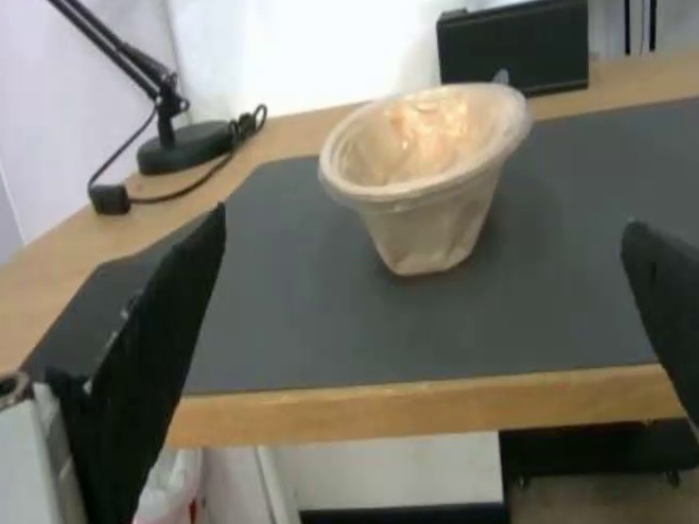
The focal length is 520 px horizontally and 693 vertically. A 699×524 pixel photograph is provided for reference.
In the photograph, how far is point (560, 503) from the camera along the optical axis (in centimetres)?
118.4

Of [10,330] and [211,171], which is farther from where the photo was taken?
[211,171]

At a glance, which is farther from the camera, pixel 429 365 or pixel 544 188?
pixel 544 188

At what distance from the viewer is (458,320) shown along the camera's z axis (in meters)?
0.316

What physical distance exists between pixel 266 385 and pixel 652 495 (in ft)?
3.821

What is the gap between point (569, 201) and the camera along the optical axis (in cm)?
40.8

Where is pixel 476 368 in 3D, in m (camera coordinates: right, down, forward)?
(0.070, 0.043, 0.278)

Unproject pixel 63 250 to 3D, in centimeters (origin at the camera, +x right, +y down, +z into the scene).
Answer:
(-30.7, -0.9, 57.2)

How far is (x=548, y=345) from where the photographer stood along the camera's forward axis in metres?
0.279

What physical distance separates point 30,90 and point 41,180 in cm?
13.5

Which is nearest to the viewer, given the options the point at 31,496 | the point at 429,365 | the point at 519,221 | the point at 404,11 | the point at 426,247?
the point at 31,496

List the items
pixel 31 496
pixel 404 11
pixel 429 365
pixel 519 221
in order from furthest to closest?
1. pixel 404 11
2. pixel 519 221
3. pixel 429 365
4. pixel 31 496

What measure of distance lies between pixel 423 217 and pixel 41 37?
945 millimetres

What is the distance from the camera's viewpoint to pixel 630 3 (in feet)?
8.090

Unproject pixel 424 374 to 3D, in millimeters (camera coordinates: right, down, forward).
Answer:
(42, 47, 286)

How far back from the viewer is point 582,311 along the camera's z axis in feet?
0.965

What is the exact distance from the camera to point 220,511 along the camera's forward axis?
127.3 cm

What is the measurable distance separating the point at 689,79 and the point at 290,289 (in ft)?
1.755

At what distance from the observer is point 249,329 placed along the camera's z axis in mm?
361

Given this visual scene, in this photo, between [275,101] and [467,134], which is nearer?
[467,134]

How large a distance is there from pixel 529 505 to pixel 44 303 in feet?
3.547

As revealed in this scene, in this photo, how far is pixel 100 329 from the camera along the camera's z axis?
3.39 inches

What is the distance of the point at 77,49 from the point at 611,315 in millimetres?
991
